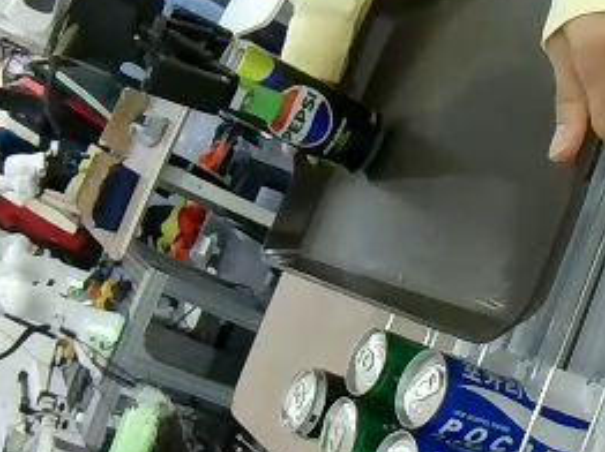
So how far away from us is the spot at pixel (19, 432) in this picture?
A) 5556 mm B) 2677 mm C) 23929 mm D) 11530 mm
B) 2677 mm
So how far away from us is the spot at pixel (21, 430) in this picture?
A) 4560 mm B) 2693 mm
B) 2693 mm
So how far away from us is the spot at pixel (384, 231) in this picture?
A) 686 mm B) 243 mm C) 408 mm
A) 686 mm
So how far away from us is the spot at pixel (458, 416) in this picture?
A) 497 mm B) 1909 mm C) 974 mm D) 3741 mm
A) 497 mm
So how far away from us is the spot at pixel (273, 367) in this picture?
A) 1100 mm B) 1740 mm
A) 1100 mm
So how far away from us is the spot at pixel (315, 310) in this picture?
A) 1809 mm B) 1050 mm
B) 1050 mm
